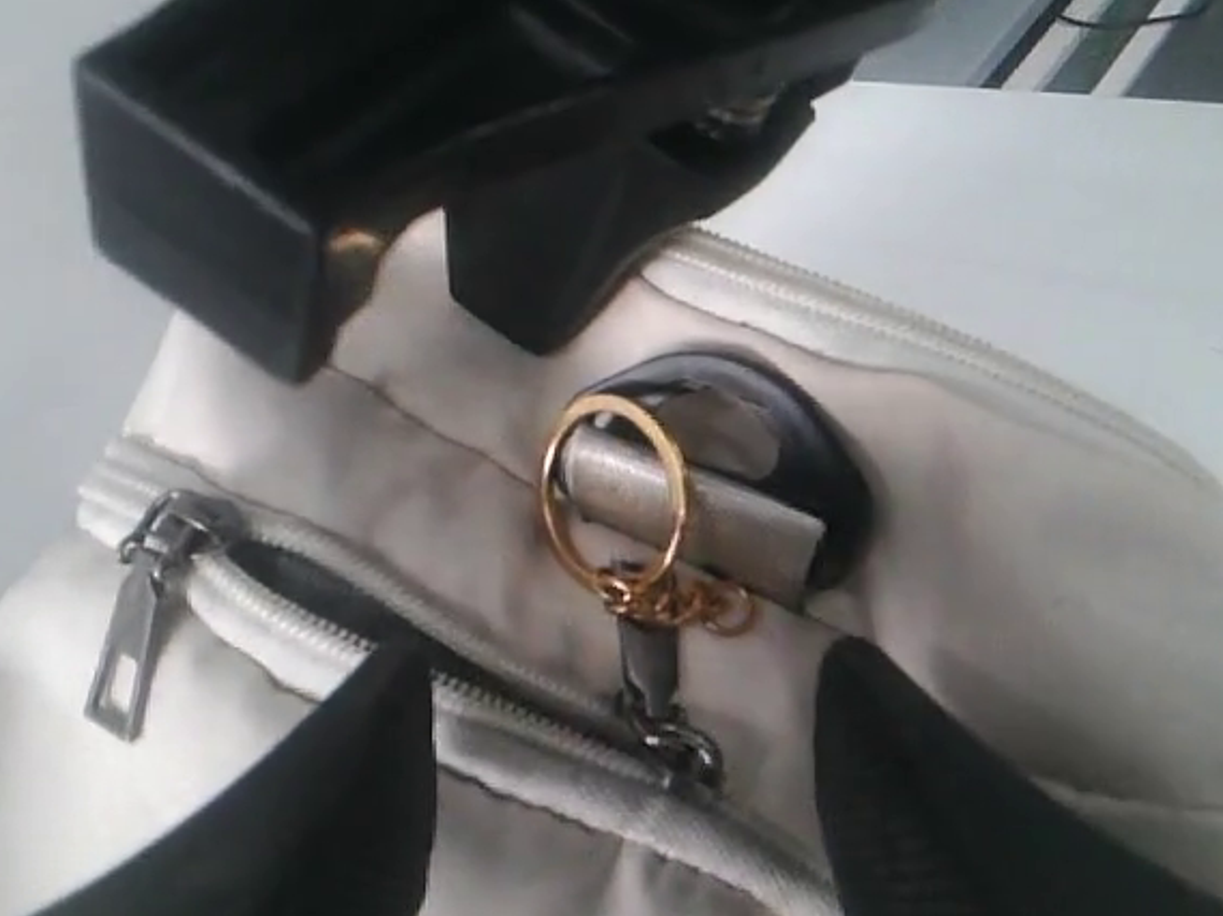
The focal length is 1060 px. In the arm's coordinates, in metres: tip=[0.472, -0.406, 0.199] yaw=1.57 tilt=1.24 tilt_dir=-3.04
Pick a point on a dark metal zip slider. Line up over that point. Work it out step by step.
Dark metal zip slider: at (185, 525)
Going straight down, the gripper lands at: (622, 716)
Gap right in the picture ≈ -0.057 m
Gap up in the picture ≈ 0.032 m
Picture right, in the arm's axes = (cos(yaw), sin(yaw)) = (cos(1.57), sin(1.57)) = (0.001, 1.000)
Picture up, in the arm's axes = (-sin(yaw), cos(yaw)) = (-1.000, 0.001)
Move = gap right * picture right + gap up * picture up = -0.057 * (0.001, 1.000) + 0.032 * (-1.000, 0.001) = (-0.032, -0.057) m
Target = tip + move = (0.472, -0.406) + (-0.032, -0.057) = (0.440, -0.463) m
Length of the move = sqrt((-0.032)^2 + (-0.057)^2) = 0.065 m
Lined up before moving (within 0.02 m)? 0.065 >= 0.02, so no
